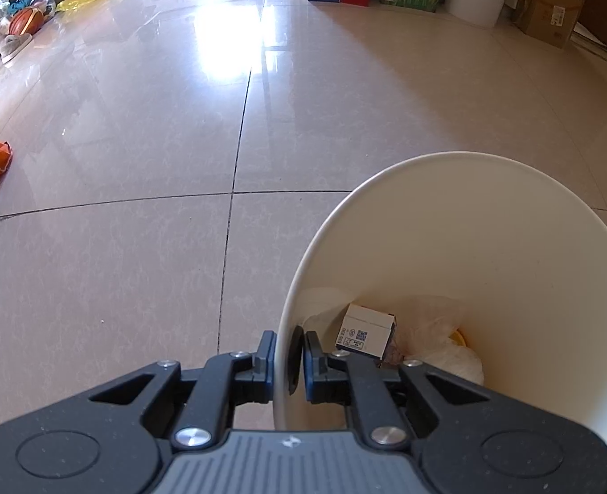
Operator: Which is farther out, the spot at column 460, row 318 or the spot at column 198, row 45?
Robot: the spot at column 198, row 45
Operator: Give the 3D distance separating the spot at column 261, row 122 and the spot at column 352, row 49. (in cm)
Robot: 35.7 centimeters
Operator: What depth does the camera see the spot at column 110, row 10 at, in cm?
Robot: 95.7 centimeters
